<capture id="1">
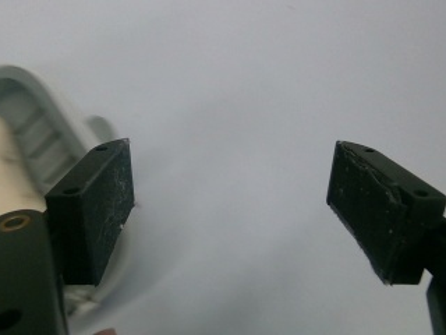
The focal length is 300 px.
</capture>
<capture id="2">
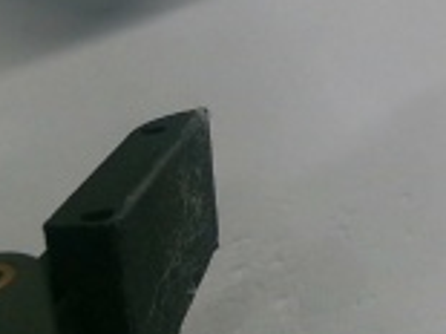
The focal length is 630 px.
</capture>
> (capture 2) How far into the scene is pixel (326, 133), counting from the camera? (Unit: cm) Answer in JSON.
{"result_cm": 16.4}
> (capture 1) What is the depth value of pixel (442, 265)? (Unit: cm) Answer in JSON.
{"result_cm": 7.2}
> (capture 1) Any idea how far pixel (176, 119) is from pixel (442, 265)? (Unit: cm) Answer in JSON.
{"result_cm": 17.3}
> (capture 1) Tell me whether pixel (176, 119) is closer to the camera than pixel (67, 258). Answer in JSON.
{"result": false}
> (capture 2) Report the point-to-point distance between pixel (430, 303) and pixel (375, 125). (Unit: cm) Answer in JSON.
{"result_cm": 5.0}
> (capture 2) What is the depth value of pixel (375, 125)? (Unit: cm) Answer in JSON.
{"result_cm": 16.5}
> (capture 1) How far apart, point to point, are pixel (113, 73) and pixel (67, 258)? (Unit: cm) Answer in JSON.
{"result_cm": 17.1}
